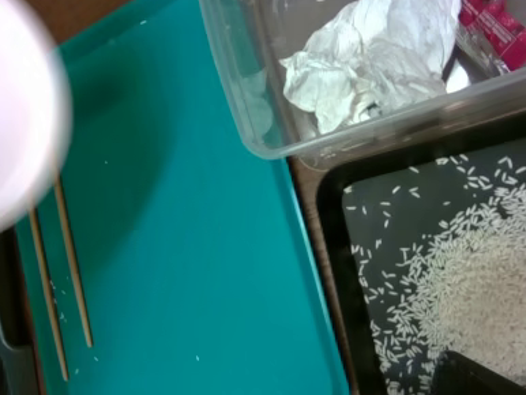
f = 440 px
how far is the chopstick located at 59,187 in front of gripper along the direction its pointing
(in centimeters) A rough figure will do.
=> 36 cm ahead.
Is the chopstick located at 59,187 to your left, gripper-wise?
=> yes
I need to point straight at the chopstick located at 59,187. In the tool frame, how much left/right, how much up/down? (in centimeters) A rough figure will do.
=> The gripper should go 17 cm left and 10 cm down.
